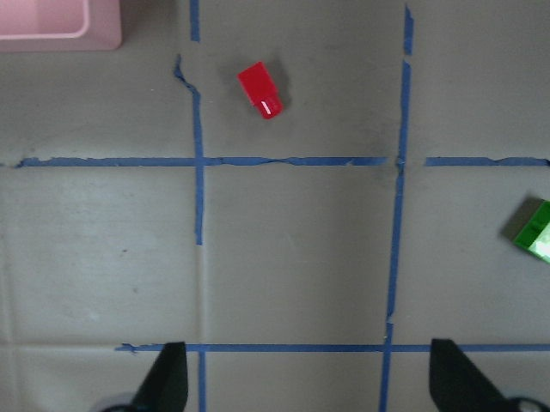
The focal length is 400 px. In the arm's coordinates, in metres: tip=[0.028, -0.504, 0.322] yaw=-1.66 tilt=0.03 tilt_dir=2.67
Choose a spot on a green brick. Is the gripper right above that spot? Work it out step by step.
Green brick: at (534, 238)
Spot straight below the gripper: (290, 222)
Gap right in the image: about 0.285 m
Gap up in the image: about -0.021 m
Image right, in the arm's axes = (cos(yaw), sin(yaw)) = (cos(-1.66), sin(-1.66)) = (-0.089, -0.996)
Image up, in the arm's axes = (-sin(yaw), cos(yaw)) = (0.996, -0.089)
Move = gap right * image right + gap up * image up = 0.285 * (-0.089, -0.996) + (-0.021) * (0.996, -0.089) = (-0.046, -0.282) m
Target = tip + move = (0.028, -0.504) + (-0.046, -0.282) = (-0.018, -0.786) m
Distance to move = sqrt((-0.046)^2 + (-0.282)^2) = 0.286 m
Lined up (within 0.02 m)? 0.286 >= 0.02, so no
